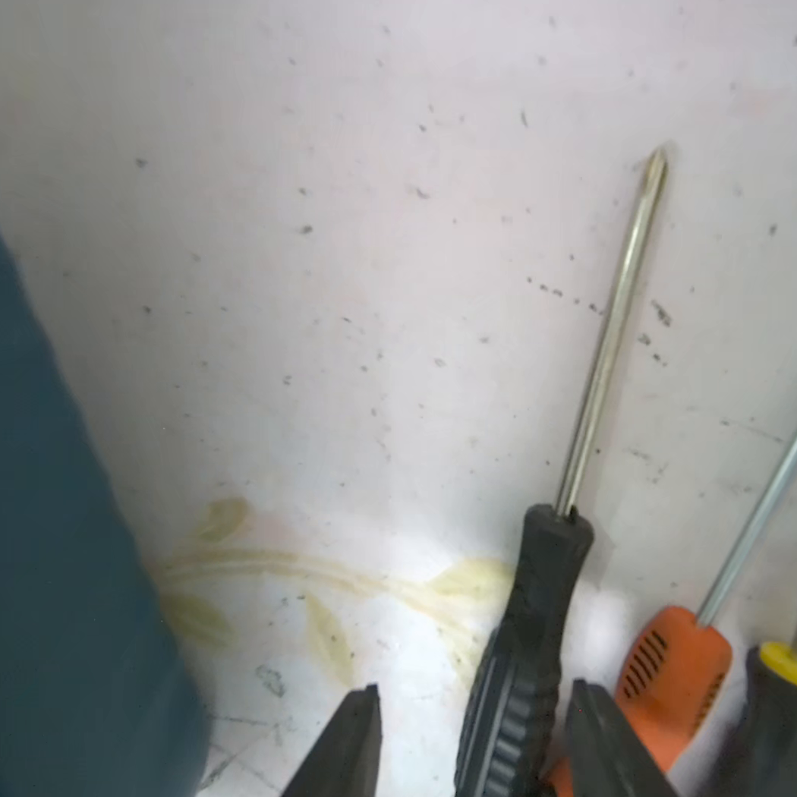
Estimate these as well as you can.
### Distance of the black-handled screwdriver located at column 524, row 666 from the gripper fingertips (metres)? Roughly is fine.
0.02 m

